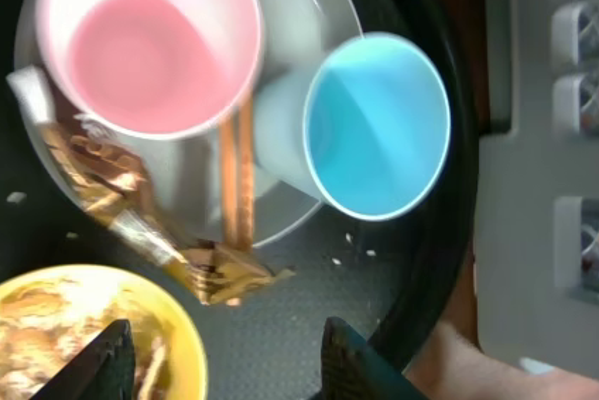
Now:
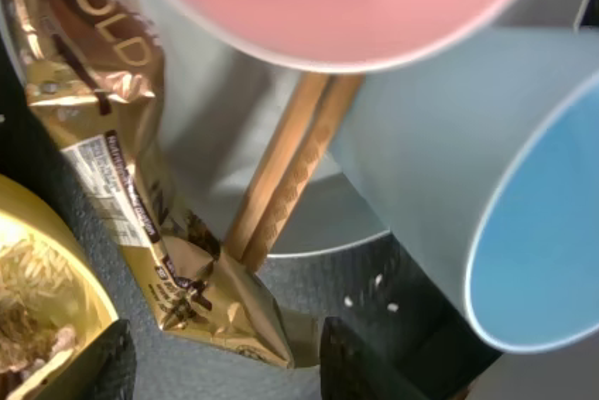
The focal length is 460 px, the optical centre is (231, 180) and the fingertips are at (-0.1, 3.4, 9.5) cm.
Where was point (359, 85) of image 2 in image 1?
[251, 120]
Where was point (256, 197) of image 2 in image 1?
[226, 211]
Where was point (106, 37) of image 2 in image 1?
[108, 161]
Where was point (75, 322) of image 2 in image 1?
[161, 343]
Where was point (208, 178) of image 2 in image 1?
[202, 217]
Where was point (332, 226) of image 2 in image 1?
[292, 213]
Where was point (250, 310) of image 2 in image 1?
[241, 264]
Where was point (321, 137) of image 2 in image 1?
[245, 161]
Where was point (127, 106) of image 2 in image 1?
[134, 191]
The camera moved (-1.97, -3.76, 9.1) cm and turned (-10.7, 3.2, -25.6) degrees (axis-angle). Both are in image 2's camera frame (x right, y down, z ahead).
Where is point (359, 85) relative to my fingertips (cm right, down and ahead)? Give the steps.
Match in image 1: (251, 120)
Lens distortion: small
Corrected for the turn = (251, 120) rotated by (10.7, -3.2, 25.6) degrees = (271, 42)
Disparity in x = 271 − 359 = -88 px
Pixels from centre = 271 − 231 = 40 px
Depth = (focal length × move right − pixels from centre × move ahead) / disparity = (460 × (-1.97) − 40 × 9.1) / (-88) = (-906.2 − 364) / (-88) = -1270.2 / (-88) = 14.4 cm
Right of the camera = (x − centre x) × depth / focal length = (359 − 231) × 14.4 / 460 = 4.0 cm
Down from the camera = (y − centre y) × depth / focal length = (85 − 180) × 14.4 / 460 = -3.0 cm
Offset = (right, down, depth) − fingertips = (4.0, -3.0, 14.4) − (-0.1, 3.4, 9.5) = (4.1, -6.4, 4.9) cm
Between the fingers? no
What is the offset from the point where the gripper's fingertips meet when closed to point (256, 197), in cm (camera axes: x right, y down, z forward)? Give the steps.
Match in image 1: (226, 211)
Lens distortion: small
Corrected for the turn = (226, 211) rotated by (10.7, -3.2, 25.6) degrees = (207, 117)
Disparity in y = 117 − 197 = -80 px
Pixels from centre = 117 − 180 = -63 px
Depth = (focal length × move down − pixels from centre × move ahead) / disparity = (460 × (-3.76) − (-63) × 9.1) / (-80) = (-1729.6 − (-573.3)) / (-80) = -1156.3 / (-80) = 14.5 cm
Right of the camera = (x − centre x) × depth / focal length = (256 − 231) × 14.5 / 460 = 0.8 cm
Down from the camera = (y − centre y) × depth / focal length = (197 − 180) × 14.5 / 460 = 0.5 cm
Offset = (right, down, depth) − fingertips = (0.8, 0.5, 14.5) − (-0.1, 3.4, 9.5) = (0.9, -2.9, 5.0) cm
Between the fingers? no
